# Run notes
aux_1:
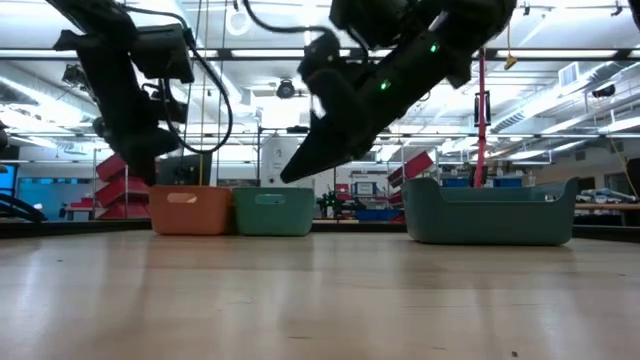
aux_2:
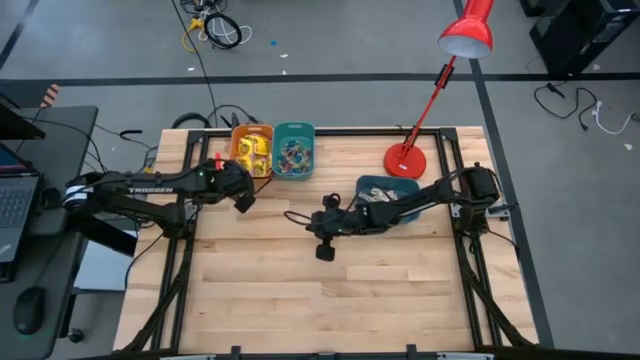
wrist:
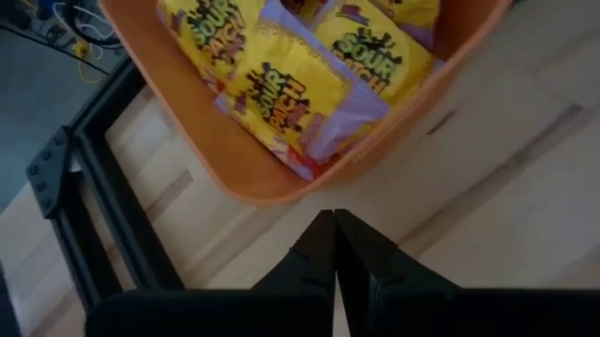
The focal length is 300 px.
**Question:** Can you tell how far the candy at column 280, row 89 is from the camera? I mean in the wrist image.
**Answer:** approx. 0.162 metres

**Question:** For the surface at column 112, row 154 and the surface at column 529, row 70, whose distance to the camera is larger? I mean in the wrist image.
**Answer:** the surface at column 112, row 154

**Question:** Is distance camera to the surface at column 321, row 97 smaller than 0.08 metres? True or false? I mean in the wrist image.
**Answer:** false

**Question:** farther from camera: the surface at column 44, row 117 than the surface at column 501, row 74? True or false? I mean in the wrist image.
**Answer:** true

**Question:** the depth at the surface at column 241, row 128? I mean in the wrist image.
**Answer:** approx. 0.181 metres

